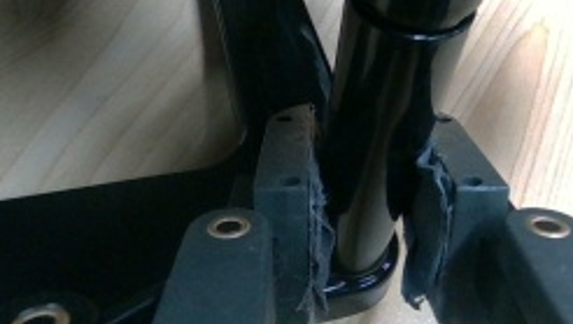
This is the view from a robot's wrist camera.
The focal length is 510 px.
Say whether point 541,201 is located less than 0.06m from the camera that shot this. Answer yes or no.
no
Quick check: how far is point 229,143 from point 273,173 (meters)?
~0.061m
Which sits further from the lens, point 203,82 or point 43,315?
point 203,82
Point 229,143 vs point 355,315, which is nearer the lens?
point 355,315
Say the depth of point 273,173. [meters]
~0.085m
How far is point 469,213 from me, looking through this camera (meters)?
~0.079m
